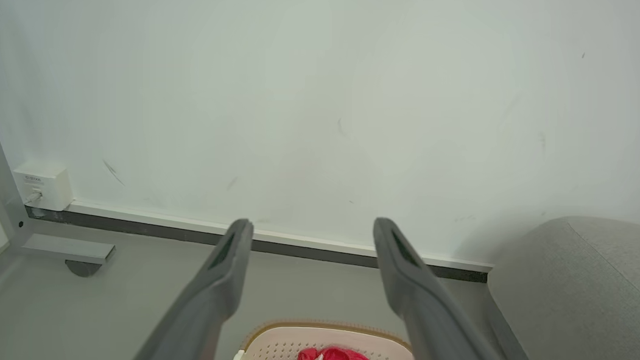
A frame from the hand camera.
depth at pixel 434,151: 64.9 cm
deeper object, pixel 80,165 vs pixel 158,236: pixel 158,236
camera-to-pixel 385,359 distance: 48.1 cm
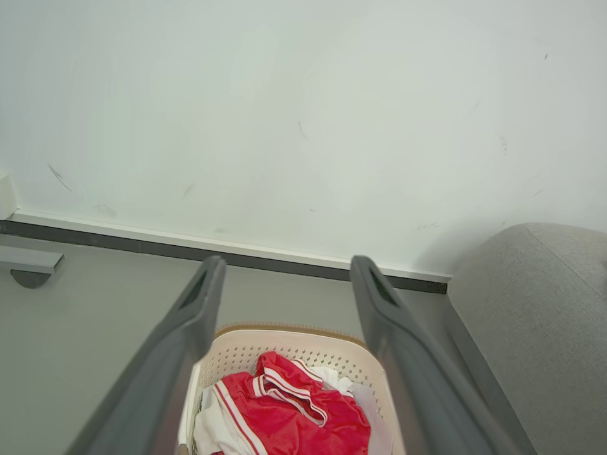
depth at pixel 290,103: 58.2 cm
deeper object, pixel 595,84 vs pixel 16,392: pixel 595,84
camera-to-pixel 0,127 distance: 53.8 cm
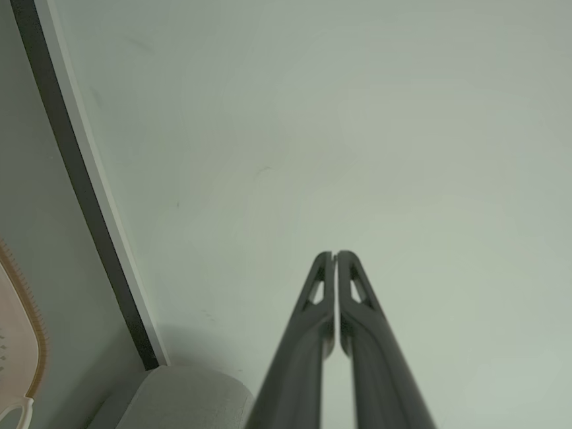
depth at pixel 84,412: 67.3 cm
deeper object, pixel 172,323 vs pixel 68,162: pixel 172,323
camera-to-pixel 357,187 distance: 60.1 cm
